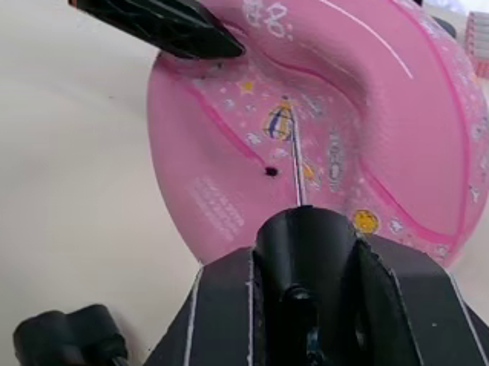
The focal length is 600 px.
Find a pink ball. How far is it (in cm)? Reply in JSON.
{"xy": [345, 66], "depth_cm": 24.8}
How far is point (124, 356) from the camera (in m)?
0.277
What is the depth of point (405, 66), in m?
0.235
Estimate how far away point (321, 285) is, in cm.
8.4
